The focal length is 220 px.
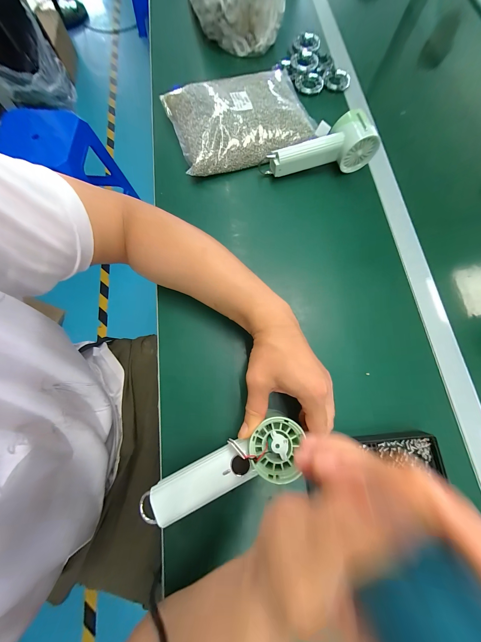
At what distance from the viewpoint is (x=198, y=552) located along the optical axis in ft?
0.807

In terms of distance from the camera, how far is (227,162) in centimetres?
37.2

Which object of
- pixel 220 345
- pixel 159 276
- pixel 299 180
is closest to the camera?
pixel 159 276

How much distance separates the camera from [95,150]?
949mm

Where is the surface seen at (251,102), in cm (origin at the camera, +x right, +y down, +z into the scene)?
(1.8, -37.3, 36.9)

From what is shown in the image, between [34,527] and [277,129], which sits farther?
[277,129]

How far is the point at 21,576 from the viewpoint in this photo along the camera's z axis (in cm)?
19.7

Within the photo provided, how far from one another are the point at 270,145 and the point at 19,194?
37.3 centimetres

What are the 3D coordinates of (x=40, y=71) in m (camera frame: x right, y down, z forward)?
(-1.128, -1.402, 1.215)

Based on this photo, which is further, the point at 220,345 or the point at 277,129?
the point at 277,129

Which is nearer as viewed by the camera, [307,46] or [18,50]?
[307,46]

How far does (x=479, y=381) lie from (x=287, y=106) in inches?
47.48

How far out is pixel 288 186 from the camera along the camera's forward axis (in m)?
0.384

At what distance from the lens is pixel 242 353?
31.4 centimetres

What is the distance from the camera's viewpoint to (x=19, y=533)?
0.669ft

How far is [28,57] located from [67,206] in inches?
70.90

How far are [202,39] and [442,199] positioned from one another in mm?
1428

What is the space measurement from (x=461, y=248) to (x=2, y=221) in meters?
1.993

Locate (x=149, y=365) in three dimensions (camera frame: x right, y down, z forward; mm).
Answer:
(-184, 89, 433)

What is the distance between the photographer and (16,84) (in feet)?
3.541

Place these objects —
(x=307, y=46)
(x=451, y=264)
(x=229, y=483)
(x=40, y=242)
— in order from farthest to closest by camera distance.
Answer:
(x=451, y=264), (x=307, y=46), (x=229, y=483), (x=40, y=242)

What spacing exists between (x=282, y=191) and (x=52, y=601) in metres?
0.758

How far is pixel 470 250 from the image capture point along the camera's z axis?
1.323 meters
